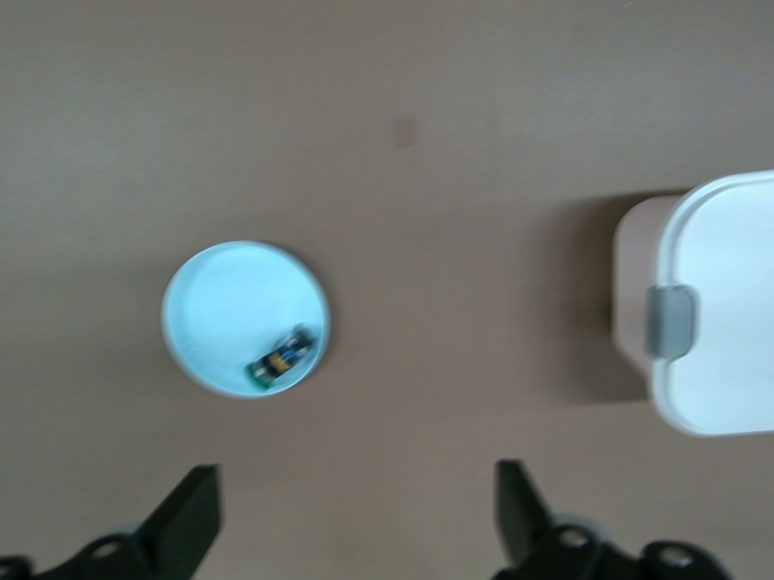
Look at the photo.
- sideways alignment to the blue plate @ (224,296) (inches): 7.2 left
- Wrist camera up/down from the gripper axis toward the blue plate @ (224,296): up
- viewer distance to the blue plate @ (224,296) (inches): 21.3
